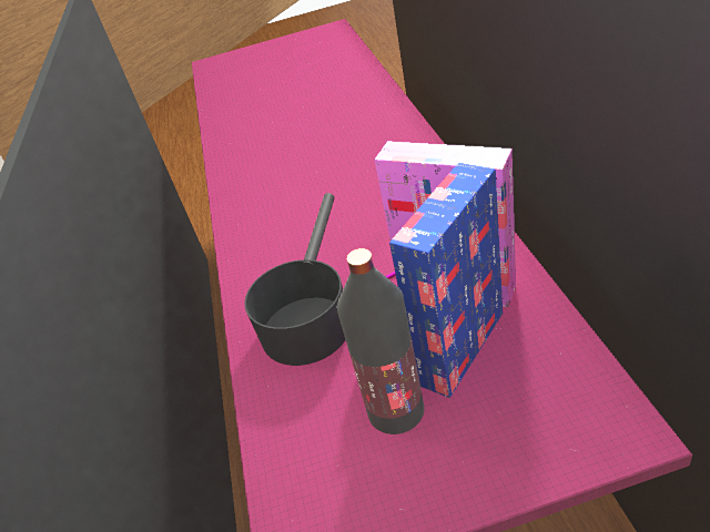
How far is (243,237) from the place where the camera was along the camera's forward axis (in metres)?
1.39

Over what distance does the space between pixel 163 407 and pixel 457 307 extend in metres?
0.88

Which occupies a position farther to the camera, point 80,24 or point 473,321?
point 80,24

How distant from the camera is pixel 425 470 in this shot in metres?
0.88

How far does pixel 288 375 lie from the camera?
1057 mm

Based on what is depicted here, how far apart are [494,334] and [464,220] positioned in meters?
0.28

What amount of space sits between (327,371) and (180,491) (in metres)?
0.60

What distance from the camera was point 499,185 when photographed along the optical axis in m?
0.92

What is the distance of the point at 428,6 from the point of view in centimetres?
194.2

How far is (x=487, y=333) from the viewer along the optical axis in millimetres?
1029

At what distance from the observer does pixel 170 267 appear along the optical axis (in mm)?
2018

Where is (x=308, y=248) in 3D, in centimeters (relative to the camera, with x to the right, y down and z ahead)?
(-8.4, -3.1, 114.6)

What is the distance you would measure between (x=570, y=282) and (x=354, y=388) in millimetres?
752

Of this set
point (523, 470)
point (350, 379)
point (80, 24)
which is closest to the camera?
point (523, 470)

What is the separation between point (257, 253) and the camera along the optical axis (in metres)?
1.33

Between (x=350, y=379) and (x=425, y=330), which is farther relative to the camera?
(x=350, y=379)

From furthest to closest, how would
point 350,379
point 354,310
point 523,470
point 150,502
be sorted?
1. point 150,502
2. point 350,379
3. point 523,470
4. point 354,310

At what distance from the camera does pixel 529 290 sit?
1.10 meters

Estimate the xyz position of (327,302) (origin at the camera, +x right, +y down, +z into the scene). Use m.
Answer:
(-0.051, 0.067, 1.169)

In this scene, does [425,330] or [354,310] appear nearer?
[354,310]

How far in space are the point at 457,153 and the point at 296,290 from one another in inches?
16.08

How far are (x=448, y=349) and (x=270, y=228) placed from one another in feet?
2.03

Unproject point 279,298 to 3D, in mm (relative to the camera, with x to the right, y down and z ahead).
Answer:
(-141, 61, 1167)
